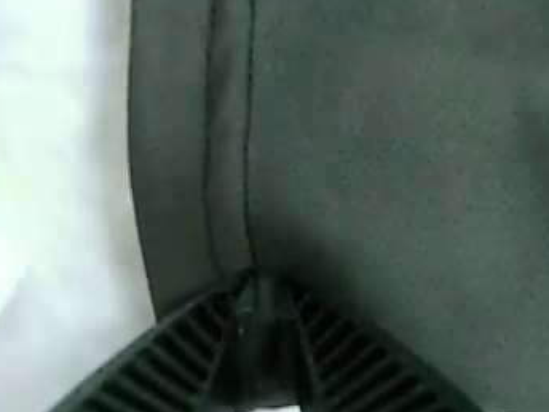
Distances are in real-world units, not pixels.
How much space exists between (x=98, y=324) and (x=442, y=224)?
0.064m

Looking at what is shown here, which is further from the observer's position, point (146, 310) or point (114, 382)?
point (146, 310)

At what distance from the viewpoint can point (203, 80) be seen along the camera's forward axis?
122mm

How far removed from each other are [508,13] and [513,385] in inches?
2.42

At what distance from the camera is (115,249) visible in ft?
0.433

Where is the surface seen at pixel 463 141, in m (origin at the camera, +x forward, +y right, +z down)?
(0.119, 0.032, -0.011)

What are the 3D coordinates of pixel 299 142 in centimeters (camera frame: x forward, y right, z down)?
(12.1, 0.4, -1.1)

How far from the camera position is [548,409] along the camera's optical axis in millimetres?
117

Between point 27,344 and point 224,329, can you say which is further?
point 27,344

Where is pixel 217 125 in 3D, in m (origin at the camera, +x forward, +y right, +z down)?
(0.123, -0.010, -0.014)

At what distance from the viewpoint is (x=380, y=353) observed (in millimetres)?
105

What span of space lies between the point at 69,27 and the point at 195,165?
0.113ft

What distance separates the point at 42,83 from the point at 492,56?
0.079m

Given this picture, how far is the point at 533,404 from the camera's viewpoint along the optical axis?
11.7cm

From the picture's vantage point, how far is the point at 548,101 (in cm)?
11.7

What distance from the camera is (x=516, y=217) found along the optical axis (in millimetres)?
118

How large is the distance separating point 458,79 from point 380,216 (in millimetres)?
26

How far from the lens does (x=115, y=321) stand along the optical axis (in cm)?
13.3

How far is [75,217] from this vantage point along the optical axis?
0.132 m

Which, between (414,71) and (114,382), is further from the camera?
(414,71)
